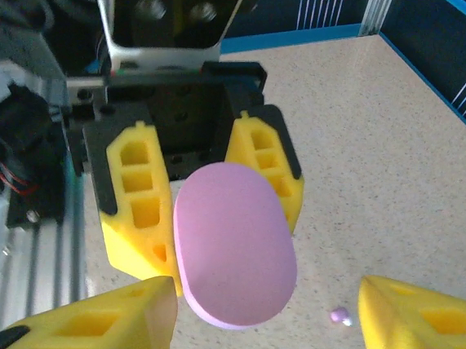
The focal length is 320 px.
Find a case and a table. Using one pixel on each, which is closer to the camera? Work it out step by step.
Case: at (234, 248), depth ≈ 10.7 cm
Table: at (339, 315), depth ≈ 38.7 cm
Depths: 10.7 < 38.7
Answer: case
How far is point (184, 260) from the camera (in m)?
0.102
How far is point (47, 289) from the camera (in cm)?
39.1
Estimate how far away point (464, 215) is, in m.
0.502
